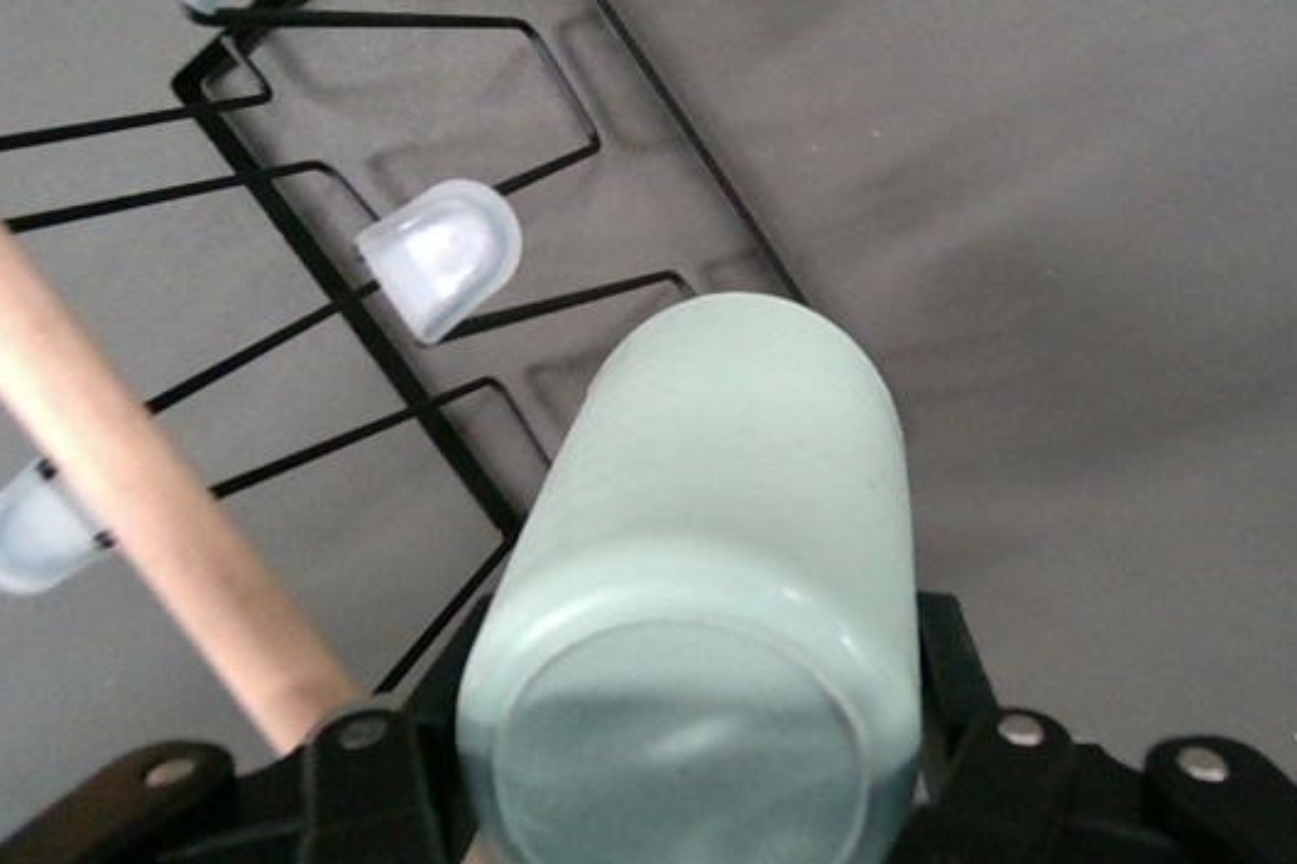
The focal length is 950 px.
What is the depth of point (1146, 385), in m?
0.29
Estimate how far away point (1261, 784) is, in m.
0.10
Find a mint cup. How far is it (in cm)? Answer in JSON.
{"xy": [706, 559], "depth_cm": 11.1}
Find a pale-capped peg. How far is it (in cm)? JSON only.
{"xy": [441, 258], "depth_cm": 14.8}
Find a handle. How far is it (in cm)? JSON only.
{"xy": [167, 510], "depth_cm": 14.3}
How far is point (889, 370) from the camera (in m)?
0.30
